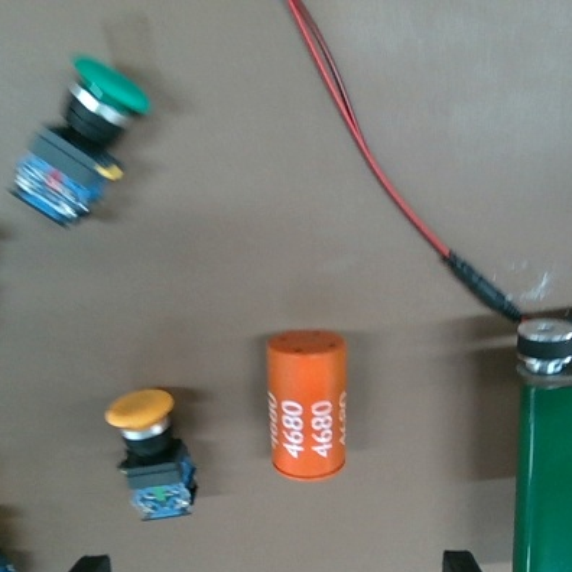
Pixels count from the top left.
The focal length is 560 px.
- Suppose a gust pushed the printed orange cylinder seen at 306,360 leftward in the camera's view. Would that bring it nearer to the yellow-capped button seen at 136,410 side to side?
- yes
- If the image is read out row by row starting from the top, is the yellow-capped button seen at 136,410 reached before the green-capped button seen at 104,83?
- no
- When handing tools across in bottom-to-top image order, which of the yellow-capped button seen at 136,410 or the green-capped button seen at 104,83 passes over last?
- the green-capped button
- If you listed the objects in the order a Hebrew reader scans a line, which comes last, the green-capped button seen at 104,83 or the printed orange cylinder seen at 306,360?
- the green-capped button
